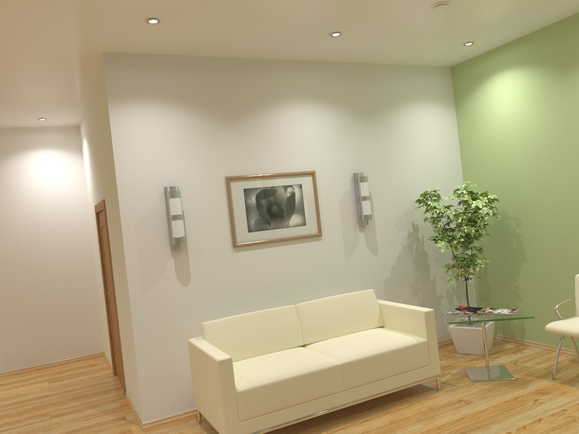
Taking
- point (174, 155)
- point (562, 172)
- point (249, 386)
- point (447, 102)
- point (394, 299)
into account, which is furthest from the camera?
point (447, 102)

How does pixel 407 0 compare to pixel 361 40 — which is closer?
pixel 407 0

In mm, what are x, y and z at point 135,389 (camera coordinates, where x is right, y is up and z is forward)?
(-1422, -1595, 4645)

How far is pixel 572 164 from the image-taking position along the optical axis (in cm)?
494

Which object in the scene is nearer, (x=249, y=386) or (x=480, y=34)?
(x=249, y=386)

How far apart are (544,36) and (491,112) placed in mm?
955

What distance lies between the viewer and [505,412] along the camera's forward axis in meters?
3.98

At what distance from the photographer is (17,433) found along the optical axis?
4656 mm

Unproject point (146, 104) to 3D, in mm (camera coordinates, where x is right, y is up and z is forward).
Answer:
(-1301, 1028, 4568)

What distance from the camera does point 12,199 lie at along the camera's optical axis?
687 centimetres

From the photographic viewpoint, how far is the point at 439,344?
5.93m

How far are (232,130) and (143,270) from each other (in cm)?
159

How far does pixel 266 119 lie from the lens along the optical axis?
5.09 metres

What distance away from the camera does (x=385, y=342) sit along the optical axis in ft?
14.7

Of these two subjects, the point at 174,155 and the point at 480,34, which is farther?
the point at 480,34

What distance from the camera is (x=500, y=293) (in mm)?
5896

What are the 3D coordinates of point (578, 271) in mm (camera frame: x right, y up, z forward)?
(2879, -544, 5002)

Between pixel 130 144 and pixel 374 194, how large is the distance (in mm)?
2668

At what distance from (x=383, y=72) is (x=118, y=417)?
4585mm

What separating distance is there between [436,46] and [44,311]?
6.11 m

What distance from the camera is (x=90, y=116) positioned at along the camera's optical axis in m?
5.78

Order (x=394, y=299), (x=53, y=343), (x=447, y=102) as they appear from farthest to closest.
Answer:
(x=53, y=343), (x=447, y=102), (x=394, y=299)

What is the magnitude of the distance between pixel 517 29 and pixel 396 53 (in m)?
1.21
